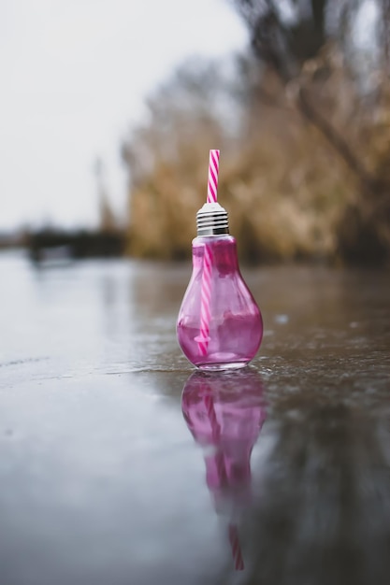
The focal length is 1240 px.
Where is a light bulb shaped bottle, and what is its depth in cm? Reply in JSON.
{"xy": [218, 300], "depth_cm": 118.3}
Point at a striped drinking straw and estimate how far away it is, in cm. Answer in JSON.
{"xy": [208, 260], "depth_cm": 119.3}
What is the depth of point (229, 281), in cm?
119.7
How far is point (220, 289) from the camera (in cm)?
118.9
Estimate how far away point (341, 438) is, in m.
0.93
